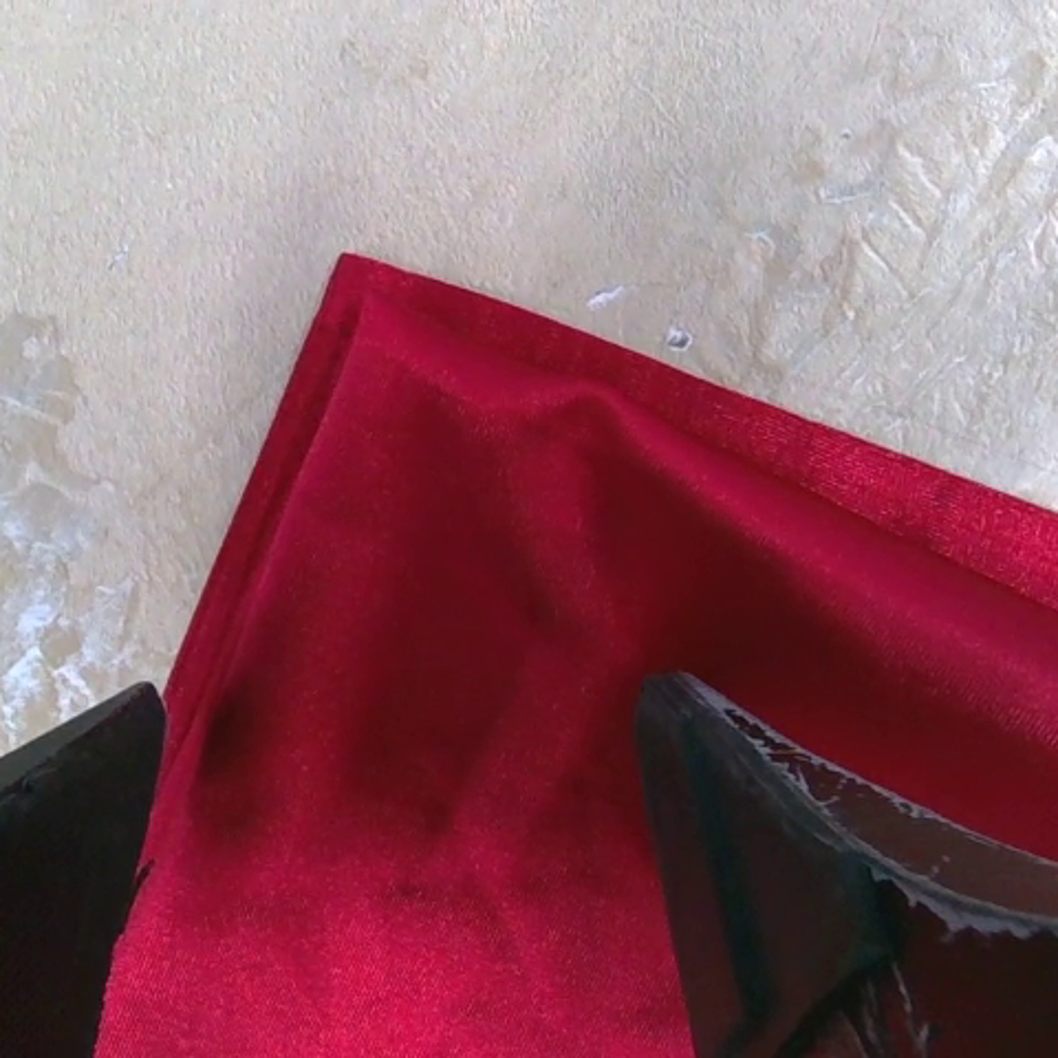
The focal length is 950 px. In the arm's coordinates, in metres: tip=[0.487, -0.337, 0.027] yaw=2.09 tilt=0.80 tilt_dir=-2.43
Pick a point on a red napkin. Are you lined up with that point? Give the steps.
Red napkin: pixel (536, 527)
Going straight down, the gripper lands at: (423, 689)
Error right in the picture ≈ 0.019 m
Error up in the picture ≈ 0.027 m
Picture right, in the arm's axes = (cos(yaw), sin(yaw)) = (cos(2.09), sin(2.09)) = (-0.496, 0.868)
Picture up, in the arm's axes = (-sin(yaw), cos(yaw)) = (-0.868, -0.496)
Move = error right × picture right + error up × picture up = 0.019 × (-0.496, 0.868) + 0.027 × (-0.868, -0.496) = (-0.033, 0.003) m
Goal = tip + move = (0.487, -0.337) + (-0.033, 0.003) = (0.454, -0.334) m
Distance to move = √((-0.033)² + 0.003²) = 0.033 m
Lined up (within 0.02 m)? 0.033 ≥ 0.02, so no
